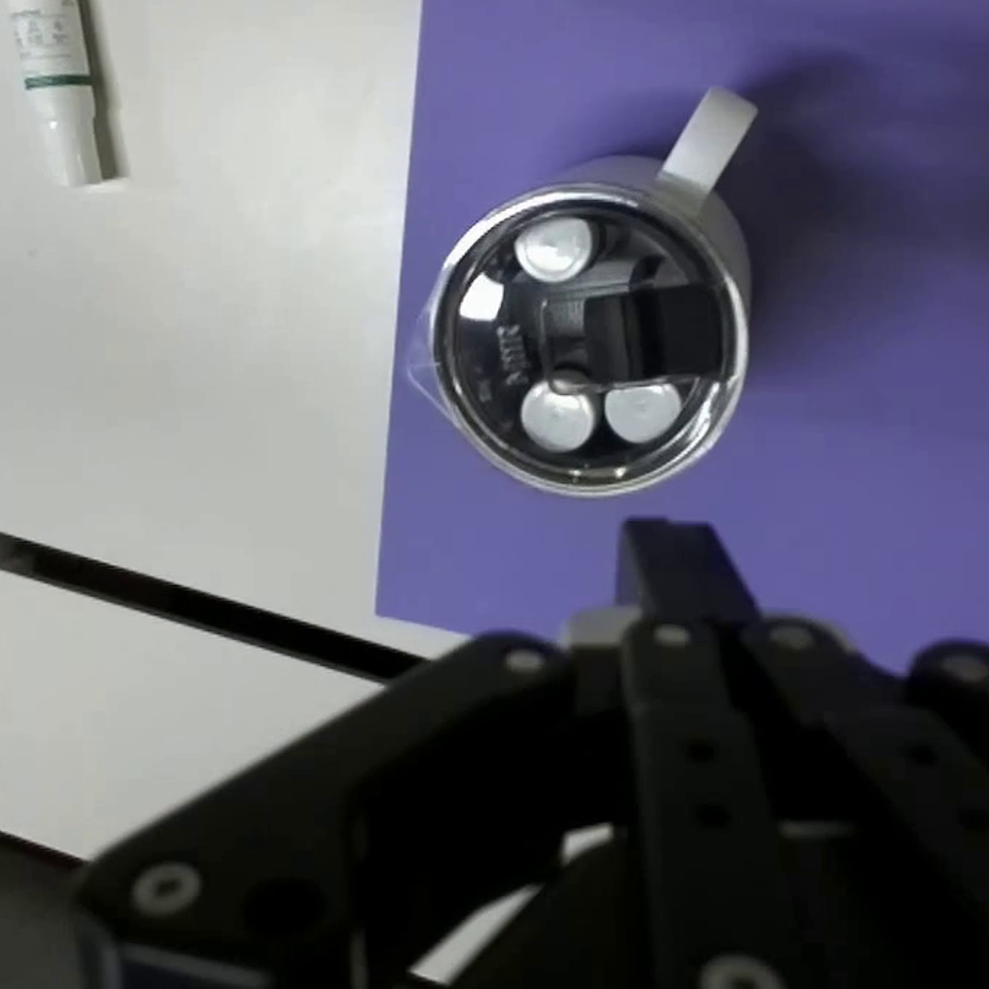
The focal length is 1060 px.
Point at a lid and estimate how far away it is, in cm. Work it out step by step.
Pixel: (585, 345)
Endpoints: (432, 340), (745, 340)
Span in pixels = 745 - 432 = 313 px
Physical span ~ 8.3 cm
Depth = focal length * physical span / span in pixels = 1060 * 8.3 / 313 = 28.1 cm
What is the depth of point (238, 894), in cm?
8.6
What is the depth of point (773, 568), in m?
0.39
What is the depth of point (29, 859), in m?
0.54
